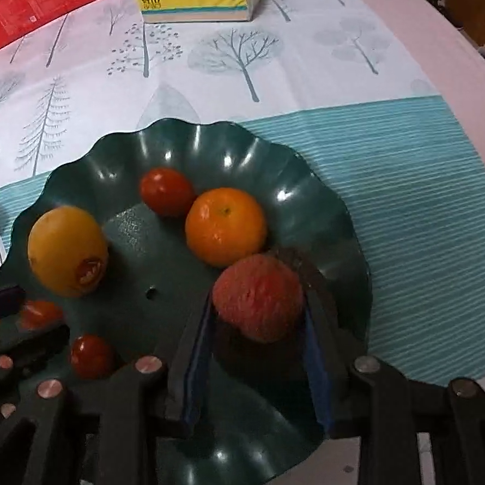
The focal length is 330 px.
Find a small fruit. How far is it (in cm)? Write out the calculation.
Location: (225, 224)
Edges: (187, 243), (260, 208)
Size in pixels = sqrt((260 - 187)**2 + (243 - 208)**2) = 81 px
Physical size ~ 4.5 cm
Distance from the camera = focal length * physical size / size in pixels = 330 * 4.5 / 81 = 18.3 cm
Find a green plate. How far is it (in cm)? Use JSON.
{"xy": [255, 429], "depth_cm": 14.9}
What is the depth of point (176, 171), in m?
0.201
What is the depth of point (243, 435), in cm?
14.8
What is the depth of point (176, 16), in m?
0.327
